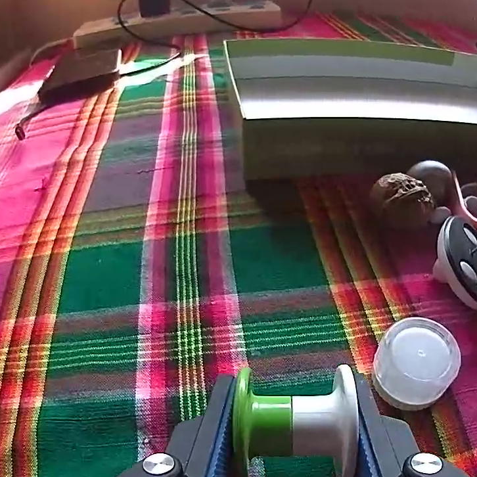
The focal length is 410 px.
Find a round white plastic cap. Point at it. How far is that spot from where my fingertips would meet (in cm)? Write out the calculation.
Where the fingertips would meet: pixel (288, 388), depth ≈ 13.1 cm
Round white plastic cap: pixel (416, 363), depth ≈ 11.9 cm
Ahead = object depth − fingertip depth = 11.9 − 13.1 = -1.2 cm
Right of the fingertips ≈ 4.0 cm
Down from the fingertips ≈ -1.0 cm
Total distance = √(ahead² + right² + down²) = √((-1.2)² + 4.0² + (-1.0)²) = 4.3 cm
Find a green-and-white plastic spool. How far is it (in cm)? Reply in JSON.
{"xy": [295, 422], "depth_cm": 9.8}
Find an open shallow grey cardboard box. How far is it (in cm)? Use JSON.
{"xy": [412, 136], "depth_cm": 19.7}
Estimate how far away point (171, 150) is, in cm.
22.2
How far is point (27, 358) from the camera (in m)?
0.130
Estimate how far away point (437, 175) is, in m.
0.182
